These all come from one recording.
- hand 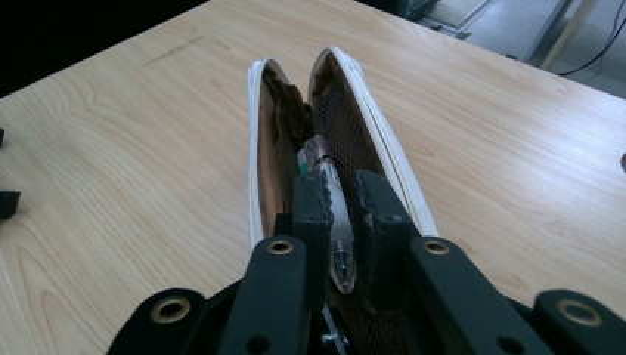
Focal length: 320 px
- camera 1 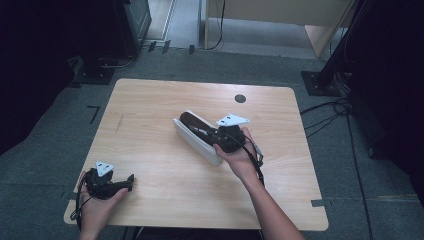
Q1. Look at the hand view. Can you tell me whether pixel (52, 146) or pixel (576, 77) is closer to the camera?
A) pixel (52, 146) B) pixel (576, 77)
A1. A) pixel (52, 146)

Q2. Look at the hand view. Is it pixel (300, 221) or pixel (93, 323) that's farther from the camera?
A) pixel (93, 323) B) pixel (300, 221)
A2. A) pixel (93, 323)

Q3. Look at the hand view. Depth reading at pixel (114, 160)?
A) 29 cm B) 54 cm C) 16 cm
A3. A) 29 cm

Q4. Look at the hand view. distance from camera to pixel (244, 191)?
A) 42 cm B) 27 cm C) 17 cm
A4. B) 27 cm

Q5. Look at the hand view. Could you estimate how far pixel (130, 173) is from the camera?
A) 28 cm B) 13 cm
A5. A) 28 cm

